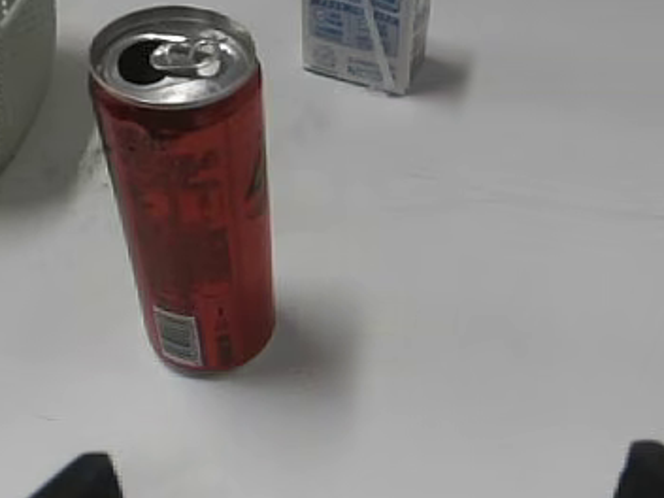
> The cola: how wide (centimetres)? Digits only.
5.2
